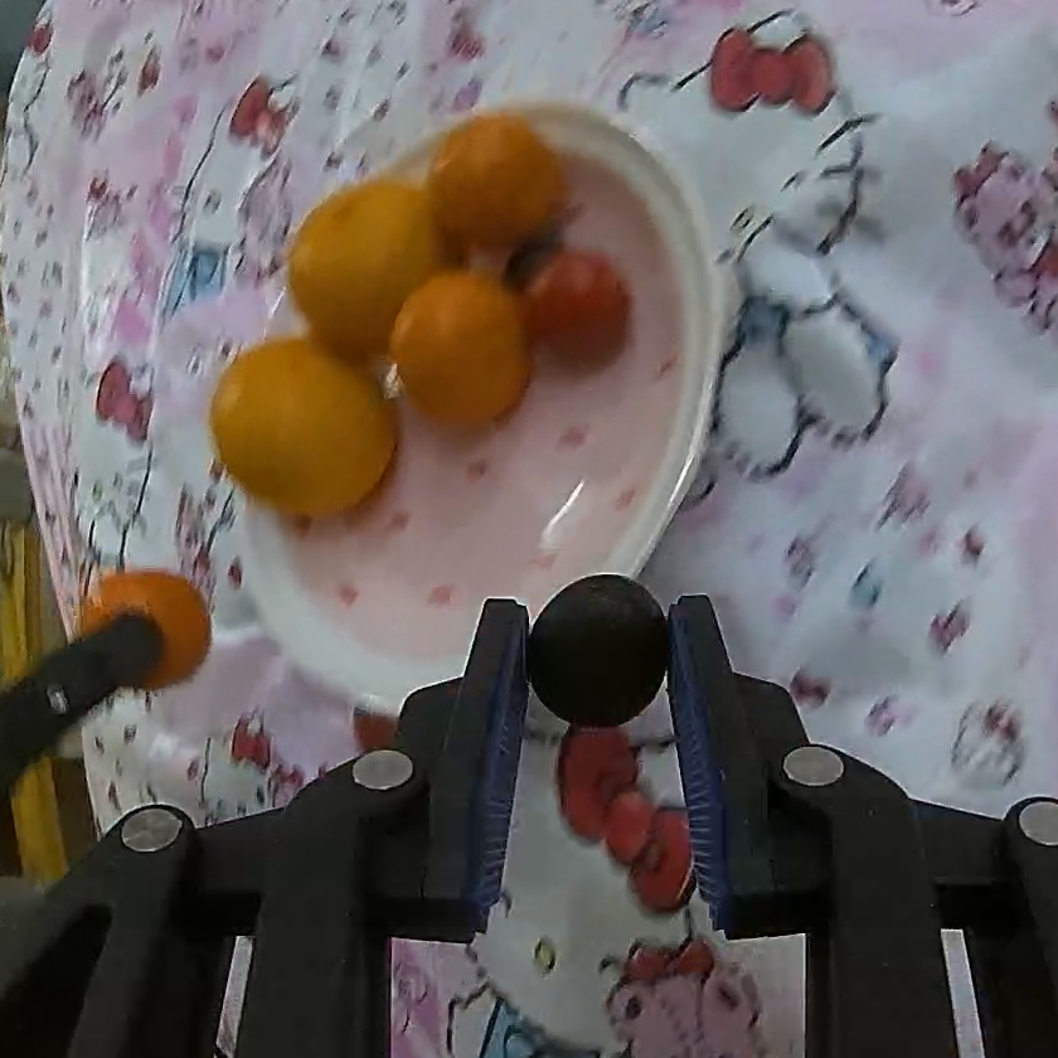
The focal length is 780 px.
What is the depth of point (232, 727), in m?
0.269
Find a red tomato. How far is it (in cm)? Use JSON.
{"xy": [576, 295], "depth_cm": 21.2}
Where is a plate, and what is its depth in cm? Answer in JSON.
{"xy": [373, 597], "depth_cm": 24.5}
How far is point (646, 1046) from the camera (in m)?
0.154
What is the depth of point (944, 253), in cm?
17.5
